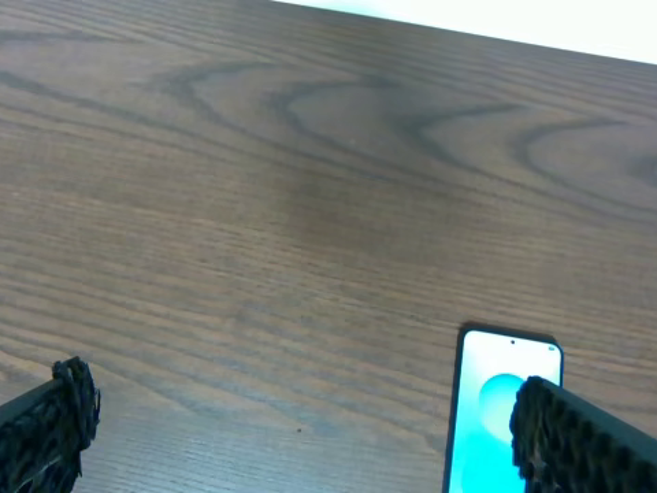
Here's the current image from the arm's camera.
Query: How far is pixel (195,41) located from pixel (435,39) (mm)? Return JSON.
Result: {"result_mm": 213}
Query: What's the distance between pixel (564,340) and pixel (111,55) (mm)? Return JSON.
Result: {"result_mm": 434}
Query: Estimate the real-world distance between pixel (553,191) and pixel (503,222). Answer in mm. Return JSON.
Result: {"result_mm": 54}
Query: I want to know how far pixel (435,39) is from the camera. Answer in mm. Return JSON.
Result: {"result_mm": 402}
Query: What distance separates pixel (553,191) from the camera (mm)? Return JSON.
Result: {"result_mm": 374}
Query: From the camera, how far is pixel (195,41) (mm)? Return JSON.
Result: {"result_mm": 380}
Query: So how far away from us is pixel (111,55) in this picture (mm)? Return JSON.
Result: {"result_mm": 370}
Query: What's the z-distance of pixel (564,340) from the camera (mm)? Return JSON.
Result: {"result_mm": 344}
